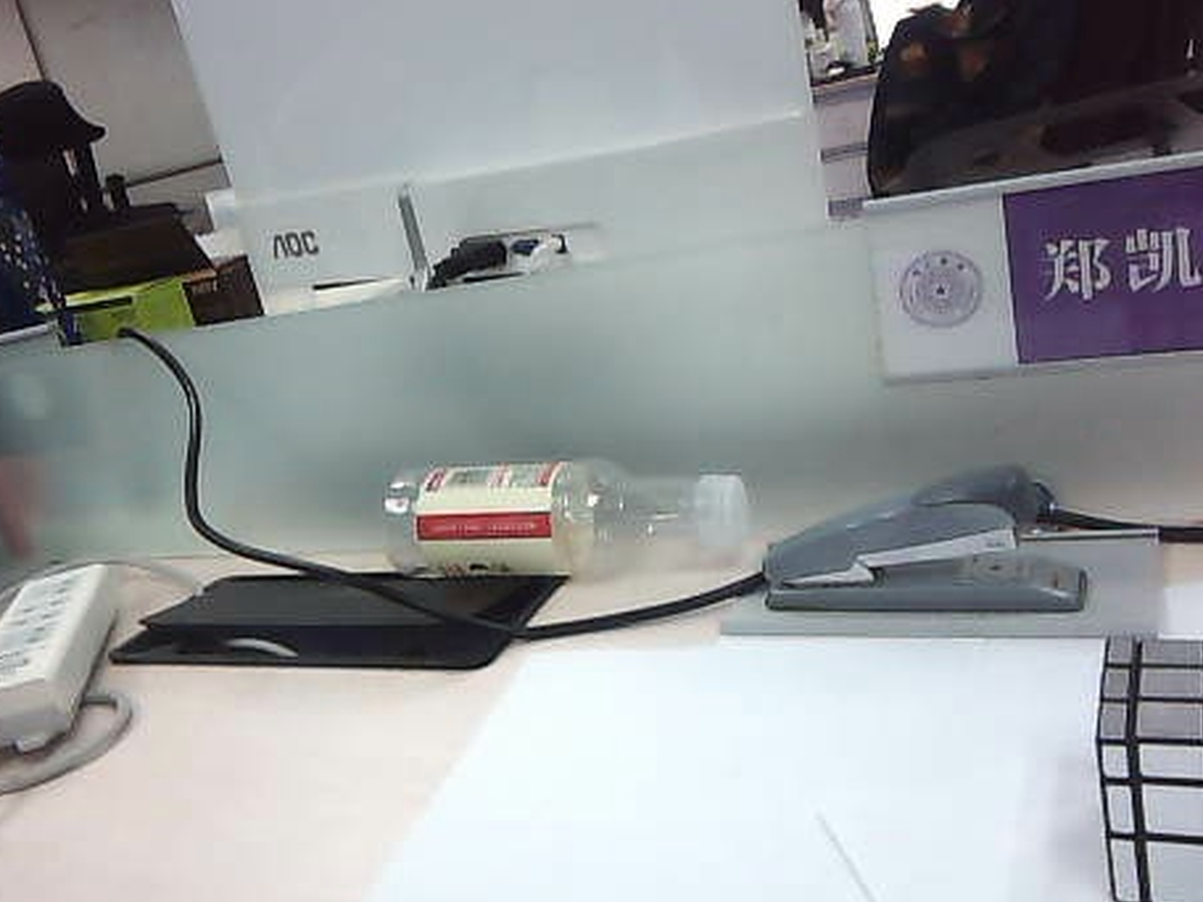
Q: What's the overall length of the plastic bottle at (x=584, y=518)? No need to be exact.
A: 205 millimeters.
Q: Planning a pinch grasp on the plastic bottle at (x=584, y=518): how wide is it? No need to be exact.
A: 61 millimeters.
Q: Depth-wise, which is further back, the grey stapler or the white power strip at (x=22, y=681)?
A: The white power strip.
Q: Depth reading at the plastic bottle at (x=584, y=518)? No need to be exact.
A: 646 millimeters.
